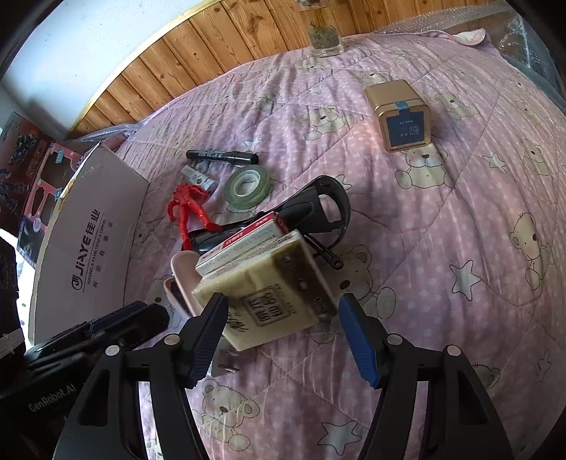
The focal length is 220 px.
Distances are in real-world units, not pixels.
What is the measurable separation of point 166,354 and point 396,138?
0.698 ft

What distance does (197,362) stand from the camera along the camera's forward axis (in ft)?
0.220

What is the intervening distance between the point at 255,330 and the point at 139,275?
0.188 meters

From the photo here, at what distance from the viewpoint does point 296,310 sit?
120 millimetres

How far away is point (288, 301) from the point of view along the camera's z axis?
118 mm

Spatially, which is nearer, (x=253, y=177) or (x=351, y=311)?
(x=351, y=311)

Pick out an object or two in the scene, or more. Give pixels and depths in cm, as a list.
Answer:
- cream wrapped box [269, 294]: 11.7 cm
- gold tin [400, 117]: 13.6 cm

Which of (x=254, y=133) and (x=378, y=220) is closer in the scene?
(x=378, y=220)

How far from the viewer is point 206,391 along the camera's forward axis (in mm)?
138

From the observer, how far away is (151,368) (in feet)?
0.181

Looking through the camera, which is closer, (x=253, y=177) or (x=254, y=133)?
(x=253, y=177)

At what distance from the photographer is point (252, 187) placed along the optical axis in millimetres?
209

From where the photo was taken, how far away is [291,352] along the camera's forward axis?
0.133 m

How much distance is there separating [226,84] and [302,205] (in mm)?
439

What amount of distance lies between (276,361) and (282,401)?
0.100 feet

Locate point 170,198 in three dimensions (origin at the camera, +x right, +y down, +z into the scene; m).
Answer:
(-0.150, -0.055, 0.259)

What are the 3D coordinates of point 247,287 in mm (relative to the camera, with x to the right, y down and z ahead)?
(-20, 26, 117)

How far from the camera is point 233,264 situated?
127mm
